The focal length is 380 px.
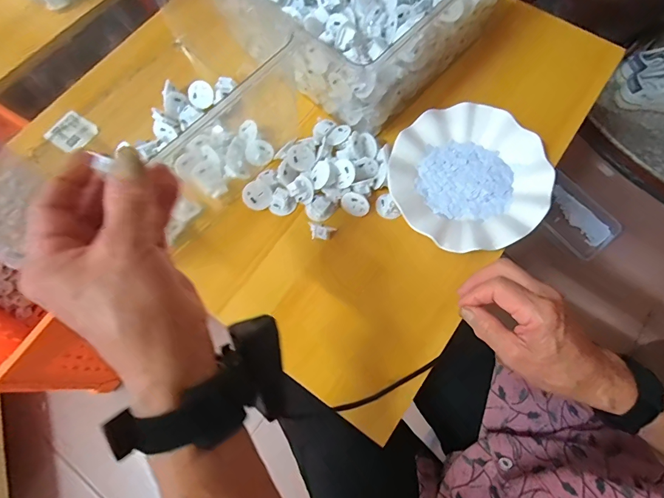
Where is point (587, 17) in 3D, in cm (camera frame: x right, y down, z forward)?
(67.7, -61.6, 93.4)

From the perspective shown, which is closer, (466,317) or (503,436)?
(466,317)

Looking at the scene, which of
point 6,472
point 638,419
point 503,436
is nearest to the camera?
point 638,419

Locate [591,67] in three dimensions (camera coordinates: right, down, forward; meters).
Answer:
(0.347, -0.244, 0.471)

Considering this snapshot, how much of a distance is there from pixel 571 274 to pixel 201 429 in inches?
36.32

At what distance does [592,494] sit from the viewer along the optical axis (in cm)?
27.2

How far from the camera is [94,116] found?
541mm

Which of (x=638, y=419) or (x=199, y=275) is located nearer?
(x=638, y=419)

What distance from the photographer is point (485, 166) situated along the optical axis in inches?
17.10

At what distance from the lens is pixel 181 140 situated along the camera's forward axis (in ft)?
1.580

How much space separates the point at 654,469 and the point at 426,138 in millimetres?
398

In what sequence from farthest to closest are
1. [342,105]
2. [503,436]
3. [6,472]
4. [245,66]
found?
[6,472] → [245,66] → [342,105] → [503,436]

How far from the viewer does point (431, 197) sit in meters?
0.431

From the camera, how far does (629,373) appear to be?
0.286m

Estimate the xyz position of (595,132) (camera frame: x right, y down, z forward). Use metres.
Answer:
(0.709, -0.313, 0.944)

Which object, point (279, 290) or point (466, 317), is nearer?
point (466, 317)

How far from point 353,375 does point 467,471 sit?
0.495 ft

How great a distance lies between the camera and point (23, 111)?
93.1 centimetres

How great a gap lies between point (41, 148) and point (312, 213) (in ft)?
1.187

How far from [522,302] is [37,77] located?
113.1 cm

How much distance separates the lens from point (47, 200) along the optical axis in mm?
236

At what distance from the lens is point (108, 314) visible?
20.4 centimetres

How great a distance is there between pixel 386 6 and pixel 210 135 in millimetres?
258
